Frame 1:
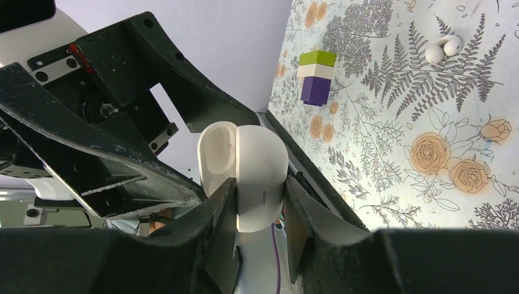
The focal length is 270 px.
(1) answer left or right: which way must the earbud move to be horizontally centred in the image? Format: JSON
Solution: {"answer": "left"}
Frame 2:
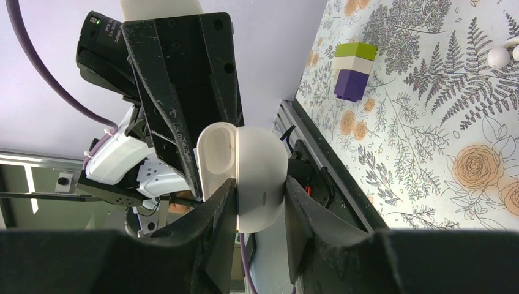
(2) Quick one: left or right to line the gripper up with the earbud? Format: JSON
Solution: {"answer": "right"}
